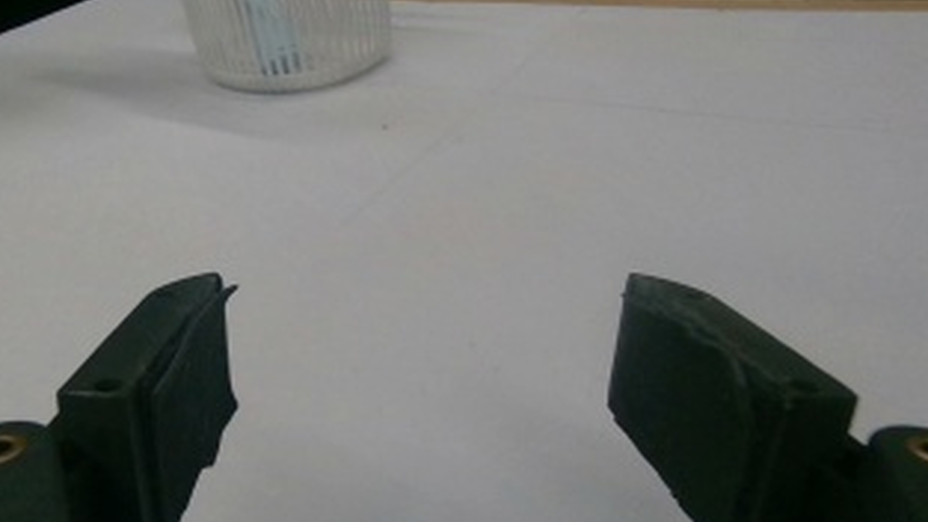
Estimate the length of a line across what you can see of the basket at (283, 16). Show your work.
Physical size ≈ 11.9 cm
Edge pixels: (188, 20), (389, 20)
Size in pixels = 389 - 188 = 201 px
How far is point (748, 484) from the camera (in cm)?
7.3
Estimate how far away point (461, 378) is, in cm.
18.2
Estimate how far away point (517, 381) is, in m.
0.18
